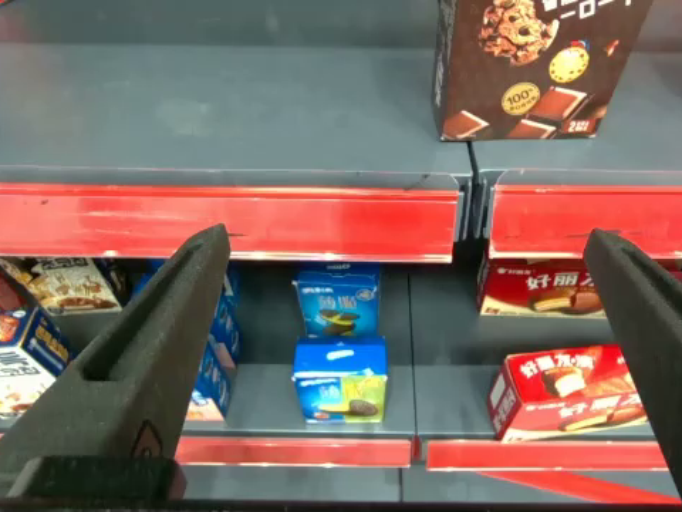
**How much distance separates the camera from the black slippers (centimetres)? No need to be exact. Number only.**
not visible

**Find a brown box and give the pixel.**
x=536, y=64

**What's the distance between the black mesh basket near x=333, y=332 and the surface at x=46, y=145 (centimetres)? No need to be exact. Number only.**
no black mesh basket in view

